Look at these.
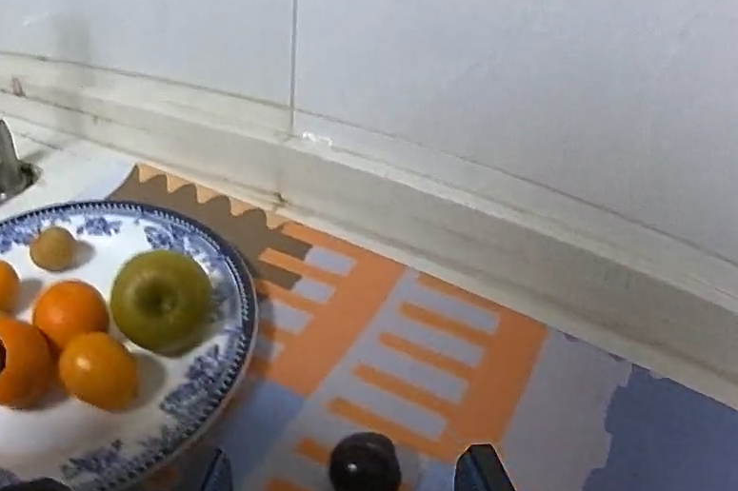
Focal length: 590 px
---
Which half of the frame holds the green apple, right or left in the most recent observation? Left.
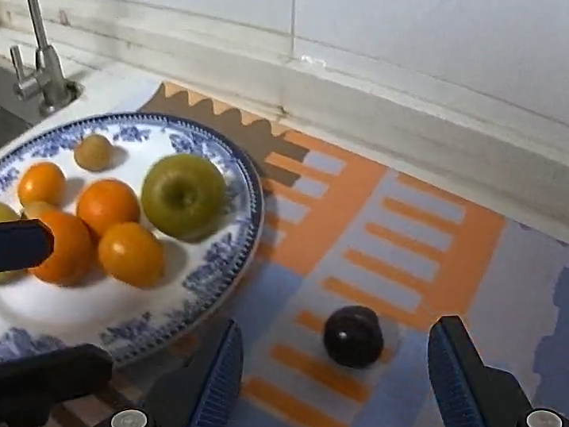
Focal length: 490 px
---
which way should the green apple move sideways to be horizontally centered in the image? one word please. Right.
